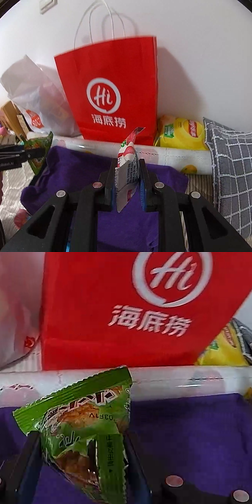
Q: Guess how far the red paper bag at (146, 260) is from the lens. Report lengths in centimeters. Digits only.
A: 19.1
Q: what is distance of the green snack pack at (86, 433) to the camera
Report lengths in centimeters. Digits only.
A: 9.4
Q: Compare the depth of the spot at (194, 346) and the spot at (9, 396); which is closer to the camera?
A: spot at (9, 396)
Q: The spot at (74, 477) nearer to the lens than the spot at (47, 369)? (Y/N)
A: Y
Q: distance camera the spot at (196, 307)
Report lengths in centimeters. Digits only.
A: 24.9
